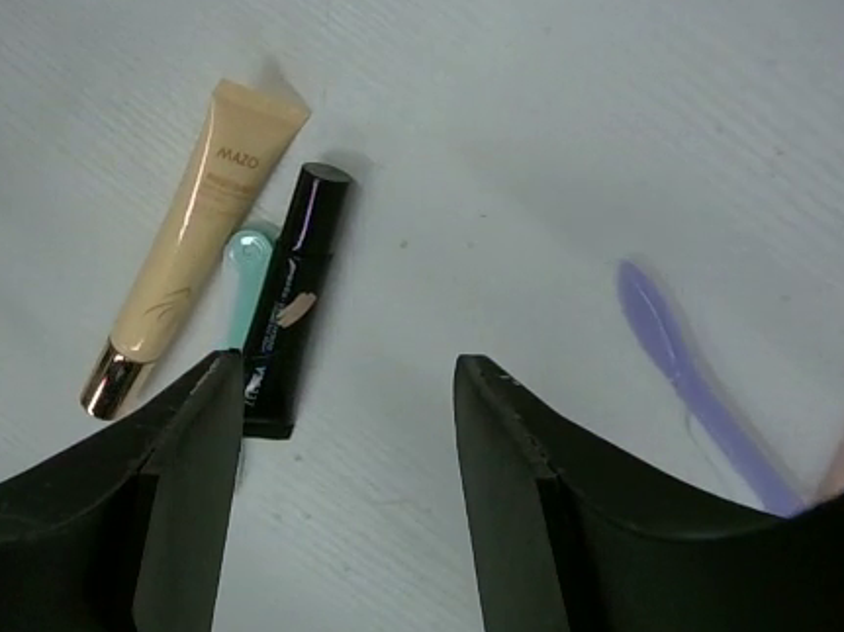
### Which lateral direction should the end effector move to get clear of the lip gloss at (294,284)?
right

### Picture-wise, does getting the tube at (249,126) to the lip gloss require moving it down or up?
down

### Should the gripper move to the right or to the left in order to pull away from the tube?
right

